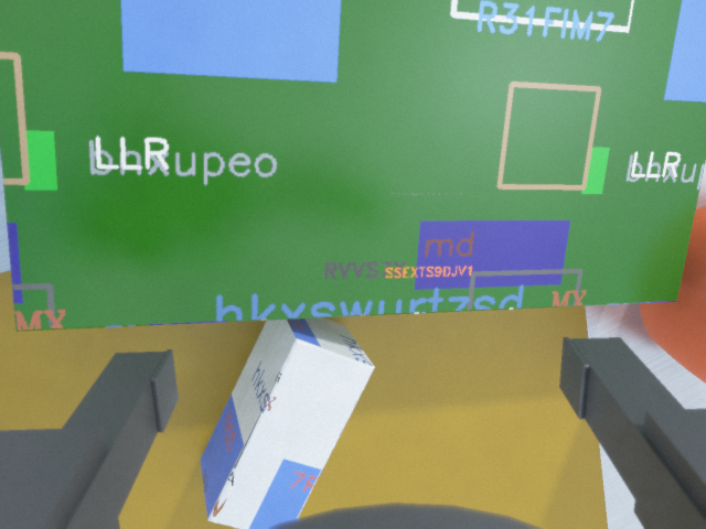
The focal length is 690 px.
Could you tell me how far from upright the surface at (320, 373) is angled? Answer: 90 degrees
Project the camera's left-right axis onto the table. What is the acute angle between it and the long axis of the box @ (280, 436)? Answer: 63 degrees
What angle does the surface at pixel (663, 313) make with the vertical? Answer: 7 degrees
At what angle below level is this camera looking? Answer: 67 degrees
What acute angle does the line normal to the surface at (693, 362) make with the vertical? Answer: 86 degrees
